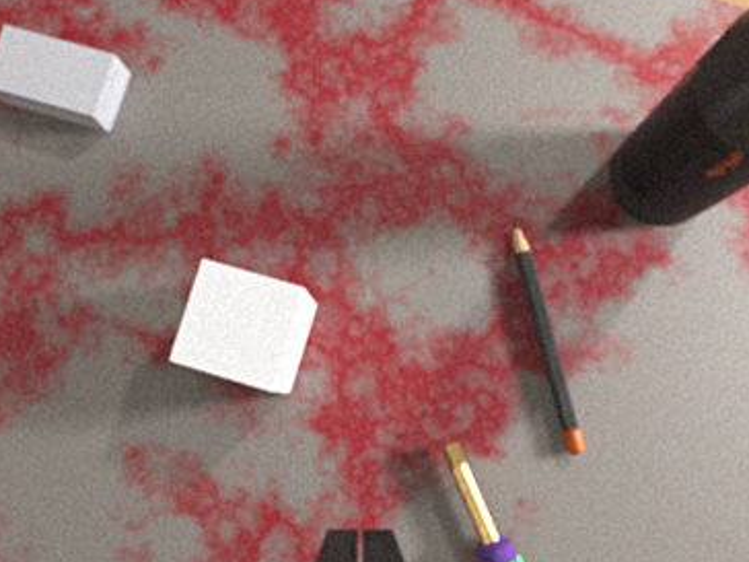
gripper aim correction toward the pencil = Right by 0.09 m and up by 0.06 m.
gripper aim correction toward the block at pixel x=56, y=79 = Left by 0.15 m and up by 0.18 m.
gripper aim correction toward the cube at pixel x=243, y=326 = Left by 0.05 m and up by 0.06 m.
